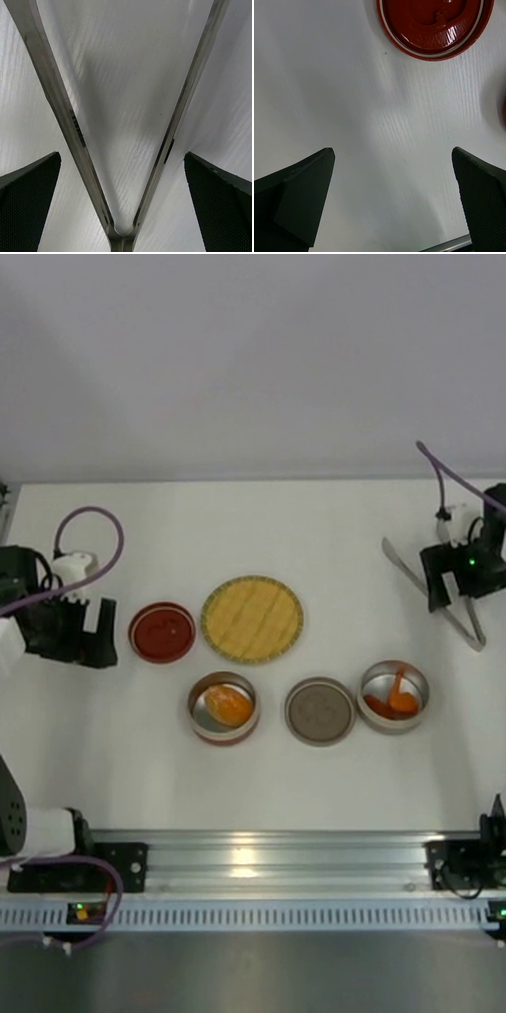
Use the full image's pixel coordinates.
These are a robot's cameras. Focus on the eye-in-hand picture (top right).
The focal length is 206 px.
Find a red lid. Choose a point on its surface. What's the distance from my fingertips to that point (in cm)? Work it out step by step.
Where the fingertips would meet: at (391, 152), depth ≈ 14.9 cm
Red lid: at (429, 26), depth ≈ 21.1 cm
Ahead = object depth − fingertip depth = 21.1 − 14.9 = 6.2 cm
Right of the fingertips ≈ 4.0 cm
Down from the fingertips ≈ -12.2 cm
Distance = √(ahead² + right² + down²) = √(6.2² + 4.0² + (-12.2)²) = 14.3 cm
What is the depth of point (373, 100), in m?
0.24
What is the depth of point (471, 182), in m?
0.11
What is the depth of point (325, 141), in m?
0.25
